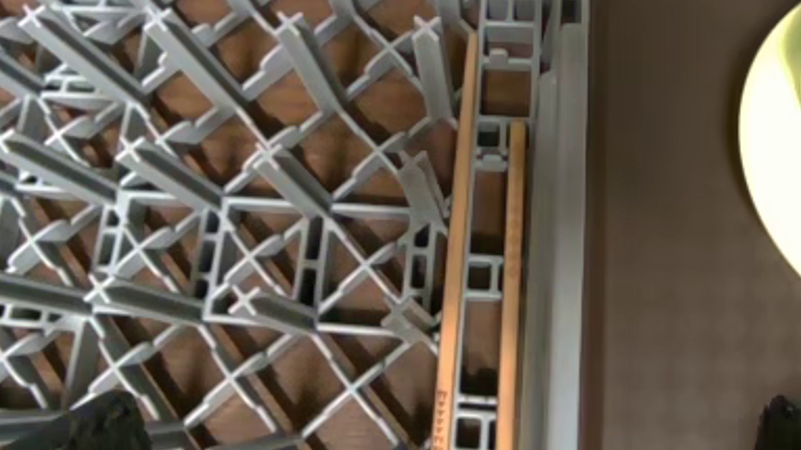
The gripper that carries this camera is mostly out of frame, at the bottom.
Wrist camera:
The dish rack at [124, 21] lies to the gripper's left.
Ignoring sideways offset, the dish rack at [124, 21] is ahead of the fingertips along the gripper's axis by 11.5 inches.
